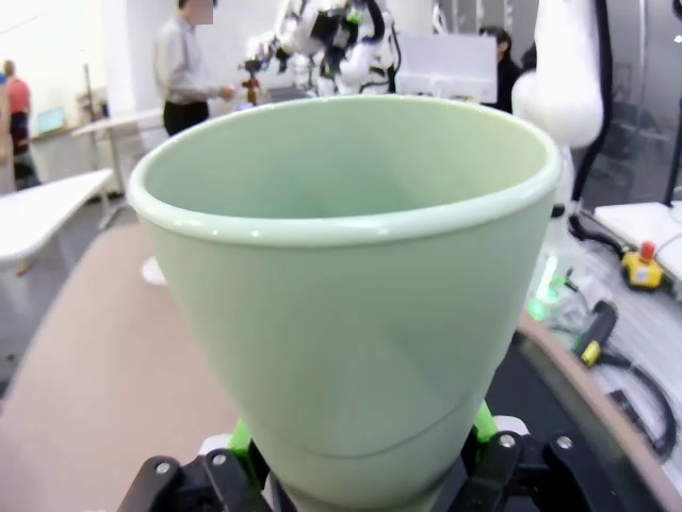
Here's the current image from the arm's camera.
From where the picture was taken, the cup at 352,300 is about 0.049 m away.
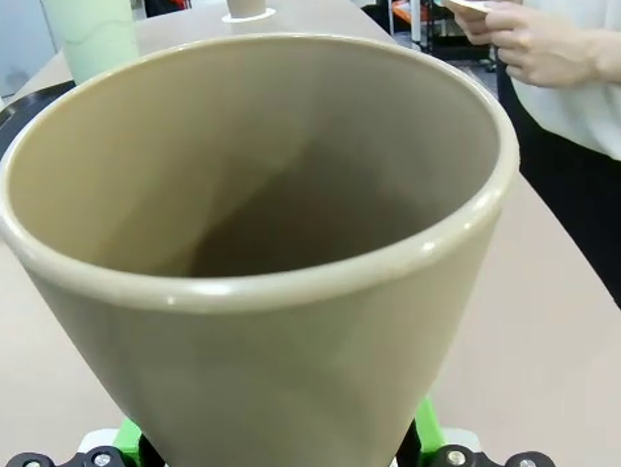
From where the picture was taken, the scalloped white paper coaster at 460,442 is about 0.103 m away.
